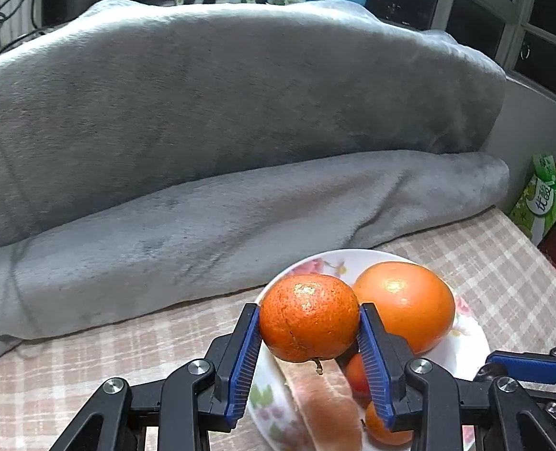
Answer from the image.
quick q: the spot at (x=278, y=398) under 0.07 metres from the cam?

no

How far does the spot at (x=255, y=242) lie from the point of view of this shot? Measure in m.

About 0.227 metres from the camera.

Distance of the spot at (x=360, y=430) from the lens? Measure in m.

The spot at (x=360, y=430) sits about 0.126 metres away.

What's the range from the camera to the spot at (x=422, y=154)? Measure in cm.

It's 28.3 centimetres away.

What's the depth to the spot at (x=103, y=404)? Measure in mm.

Looks like 60 millimetres.

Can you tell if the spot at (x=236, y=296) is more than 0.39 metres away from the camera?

no

